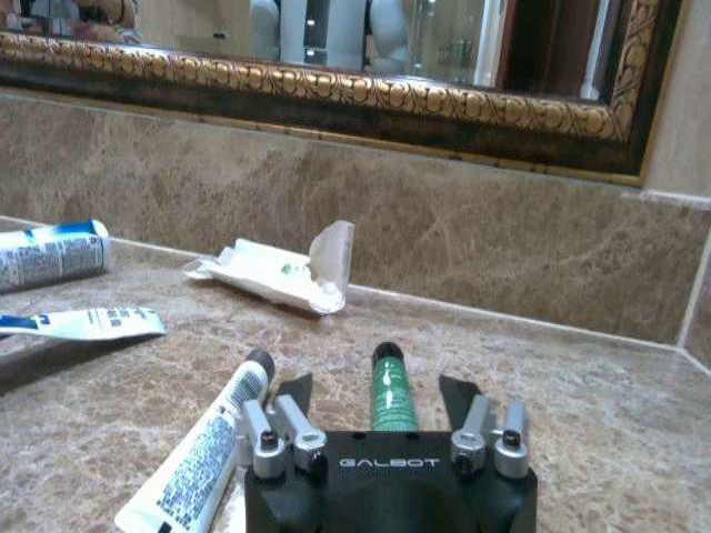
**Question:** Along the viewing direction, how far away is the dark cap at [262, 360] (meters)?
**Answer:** 0.255m

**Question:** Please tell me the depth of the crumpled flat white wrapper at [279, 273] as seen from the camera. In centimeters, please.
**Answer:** 36.8cm

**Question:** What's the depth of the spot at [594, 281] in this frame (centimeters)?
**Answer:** 39.1cm

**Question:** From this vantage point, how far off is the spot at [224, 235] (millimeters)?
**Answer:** 448mm

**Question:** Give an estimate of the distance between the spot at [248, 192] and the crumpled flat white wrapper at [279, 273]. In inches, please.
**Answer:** 4.4in

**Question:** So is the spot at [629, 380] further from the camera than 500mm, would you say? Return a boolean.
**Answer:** False

